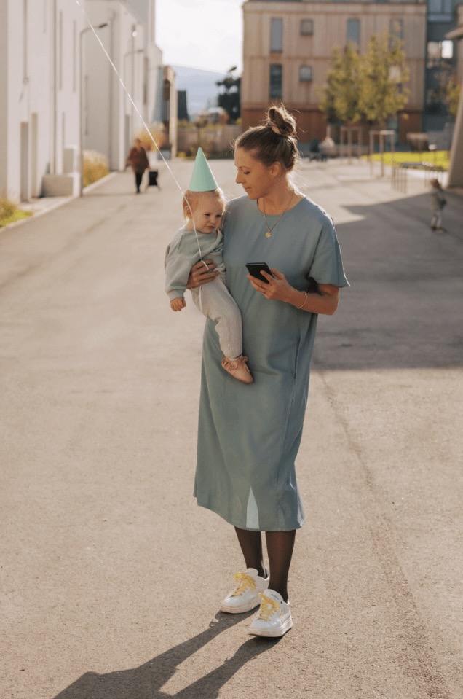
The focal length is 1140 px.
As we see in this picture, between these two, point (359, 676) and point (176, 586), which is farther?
point (176, 586)

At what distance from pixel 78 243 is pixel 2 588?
1761cm

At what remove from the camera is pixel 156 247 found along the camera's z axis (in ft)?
69.5

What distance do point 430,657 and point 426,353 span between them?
22.1ft

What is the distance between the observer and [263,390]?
4.31 m

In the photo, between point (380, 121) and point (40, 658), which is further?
point (380, 121)

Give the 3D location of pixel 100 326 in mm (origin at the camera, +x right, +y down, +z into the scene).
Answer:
(-1394, -241, 12203)

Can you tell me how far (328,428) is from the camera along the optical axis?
784cm

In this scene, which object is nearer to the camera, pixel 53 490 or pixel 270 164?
pixel 270 164

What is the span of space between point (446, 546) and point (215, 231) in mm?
2153

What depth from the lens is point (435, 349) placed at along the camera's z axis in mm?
10930

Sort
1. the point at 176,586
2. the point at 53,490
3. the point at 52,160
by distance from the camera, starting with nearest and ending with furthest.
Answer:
the point at 176,586
the point at 53,490
the point at 52,160

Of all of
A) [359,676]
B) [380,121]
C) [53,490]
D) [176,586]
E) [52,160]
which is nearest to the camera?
[359,676]

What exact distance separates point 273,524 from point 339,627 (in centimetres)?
50

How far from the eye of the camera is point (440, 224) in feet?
83.9

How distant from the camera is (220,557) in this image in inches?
207

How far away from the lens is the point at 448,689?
12.9ft

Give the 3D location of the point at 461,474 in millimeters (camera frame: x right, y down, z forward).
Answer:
(1351, 734, 6711)

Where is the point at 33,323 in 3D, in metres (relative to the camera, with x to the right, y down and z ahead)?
(-2.15, -0.28, 12.42)

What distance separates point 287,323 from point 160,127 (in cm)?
5864

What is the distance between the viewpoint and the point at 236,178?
13.8 ft

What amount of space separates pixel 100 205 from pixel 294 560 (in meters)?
28.3

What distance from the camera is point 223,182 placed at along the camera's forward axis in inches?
1654
